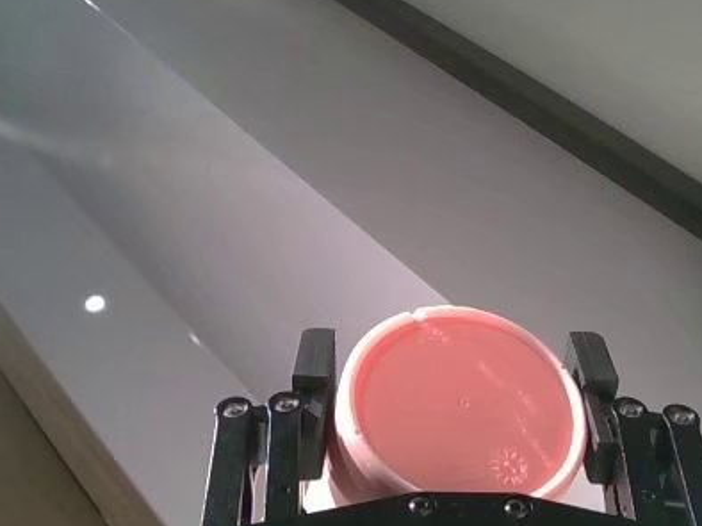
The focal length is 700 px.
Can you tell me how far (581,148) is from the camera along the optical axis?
0.958 metres

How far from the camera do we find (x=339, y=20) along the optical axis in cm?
114.0

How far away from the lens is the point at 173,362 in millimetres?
1272

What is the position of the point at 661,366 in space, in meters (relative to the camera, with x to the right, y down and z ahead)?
(0.325, 0.108, 0.709)

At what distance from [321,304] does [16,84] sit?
3.358 ft

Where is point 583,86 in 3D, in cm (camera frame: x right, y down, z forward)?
(30.9, -23.4, 91.1)

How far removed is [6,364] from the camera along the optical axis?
131.8 centimetres

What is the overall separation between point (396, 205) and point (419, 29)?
40.2cm

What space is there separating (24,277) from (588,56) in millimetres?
1111

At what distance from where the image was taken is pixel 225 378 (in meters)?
1.254

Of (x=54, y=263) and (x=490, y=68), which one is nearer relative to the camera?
(x=490, y=68)

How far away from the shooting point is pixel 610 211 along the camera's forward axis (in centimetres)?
88.6

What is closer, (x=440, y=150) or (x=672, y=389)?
(x=672, y=389)

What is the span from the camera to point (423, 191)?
33.83 inches

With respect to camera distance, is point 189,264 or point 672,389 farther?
point 189,264

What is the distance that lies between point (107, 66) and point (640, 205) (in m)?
0.844

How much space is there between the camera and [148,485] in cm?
111.2

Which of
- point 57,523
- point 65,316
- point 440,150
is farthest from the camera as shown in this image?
point 65,316

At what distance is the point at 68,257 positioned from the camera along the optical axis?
4.750 feet

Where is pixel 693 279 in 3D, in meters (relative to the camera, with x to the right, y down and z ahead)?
(0.414, 0.019, 0.815)

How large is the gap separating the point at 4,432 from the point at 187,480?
1.180ft

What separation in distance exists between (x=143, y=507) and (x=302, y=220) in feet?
1.797

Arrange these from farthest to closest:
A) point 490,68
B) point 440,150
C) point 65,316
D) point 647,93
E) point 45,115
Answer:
1. point 45,115
2. point 65,316
3. point 490,68
4. point 440,150
5. point 647,93
